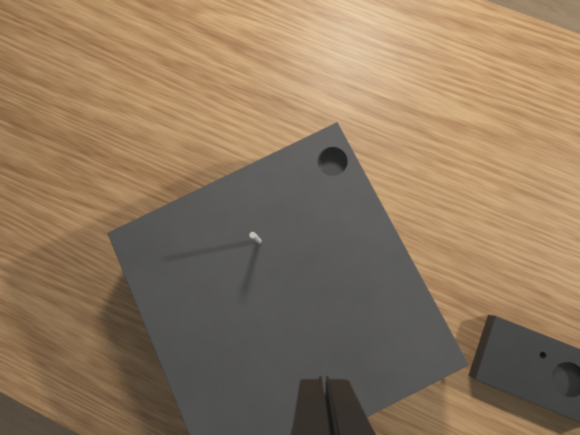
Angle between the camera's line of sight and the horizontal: 80 deg
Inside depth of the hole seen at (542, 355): 6 mm
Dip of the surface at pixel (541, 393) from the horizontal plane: 0 deg
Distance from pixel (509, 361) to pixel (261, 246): 226 mm
